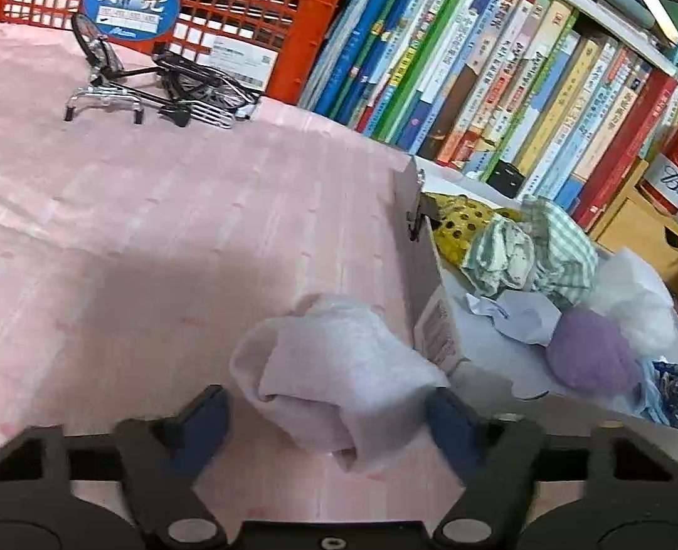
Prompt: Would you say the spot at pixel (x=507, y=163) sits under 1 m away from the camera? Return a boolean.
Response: true

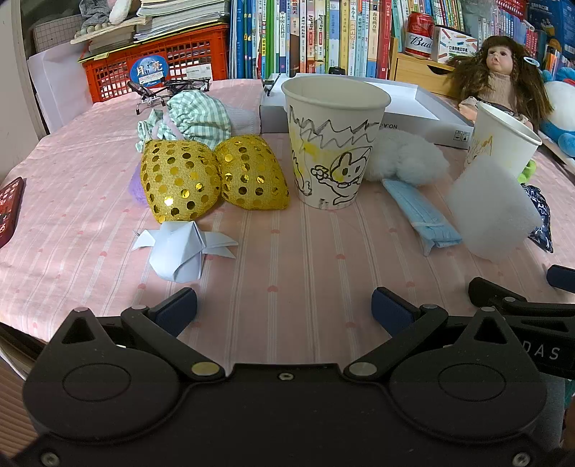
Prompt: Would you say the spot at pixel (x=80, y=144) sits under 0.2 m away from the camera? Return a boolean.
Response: false

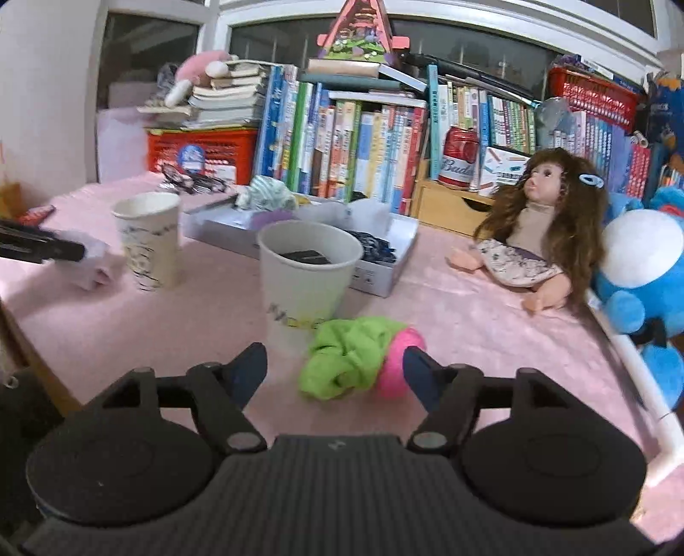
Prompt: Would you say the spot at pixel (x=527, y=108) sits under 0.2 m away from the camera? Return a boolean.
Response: false

